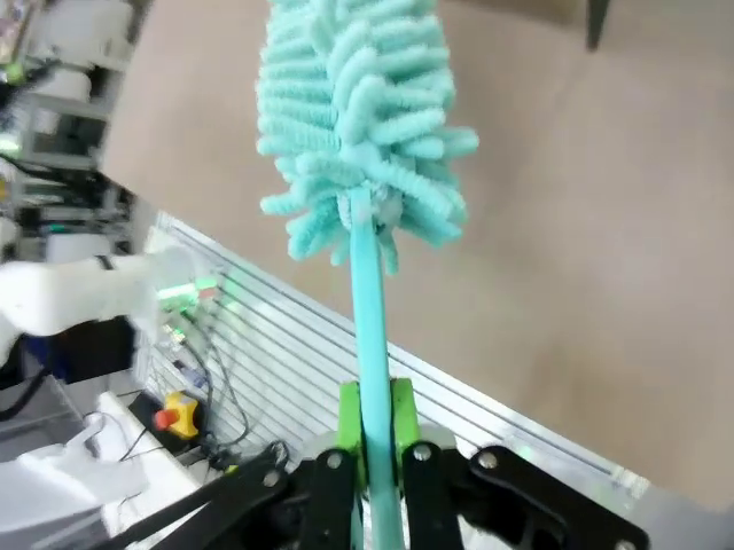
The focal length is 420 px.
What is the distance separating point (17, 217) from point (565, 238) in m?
2.314

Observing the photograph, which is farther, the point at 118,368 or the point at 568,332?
the point at 118,368

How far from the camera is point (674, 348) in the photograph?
1.073 ft

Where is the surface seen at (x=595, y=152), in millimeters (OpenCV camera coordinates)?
(223, -127, 348)

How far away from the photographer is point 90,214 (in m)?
1.940

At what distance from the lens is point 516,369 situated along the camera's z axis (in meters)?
0.406

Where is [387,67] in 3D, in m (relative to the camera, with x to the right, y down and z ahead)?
(0.007, -0.073, 0.127)

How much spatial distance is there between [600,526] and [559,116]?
0.392 metres

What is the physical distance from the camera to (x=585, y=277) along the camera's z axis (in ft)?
1.201

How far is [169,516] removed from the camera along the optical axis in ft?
1.346

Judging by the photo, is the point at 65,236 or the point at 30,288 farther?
the point at 65,236

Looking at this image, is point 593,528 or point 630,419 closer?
point 593,528

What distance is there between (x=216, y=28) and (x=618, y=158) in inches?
24.03

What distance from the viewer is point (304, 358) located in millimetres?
699

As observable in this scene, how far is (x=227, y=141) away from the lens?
0.552 meters

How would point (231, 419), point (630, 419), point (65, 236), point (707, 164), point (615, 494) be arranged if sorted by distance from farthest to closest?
point (65, 236) → point (231, 419) → point (615, 494) → point (630, 419) → point (707, 164)

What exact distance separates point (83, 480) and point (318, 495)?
79.5 cm

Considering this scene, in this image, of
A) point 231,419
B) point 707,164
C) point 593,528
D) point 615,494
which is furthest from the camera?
point 231,419

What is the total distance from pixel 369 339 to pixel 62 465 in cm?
92.0

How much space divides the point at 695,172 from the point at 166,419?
961 mm

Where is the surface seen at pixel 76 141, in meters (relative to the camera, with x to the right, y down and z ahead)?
(-1.827, -0.889, 2.037)

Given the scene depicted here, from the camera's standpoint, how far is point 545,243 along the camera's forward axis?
382 millimetres

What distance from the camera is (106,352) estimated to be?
72.43 inches
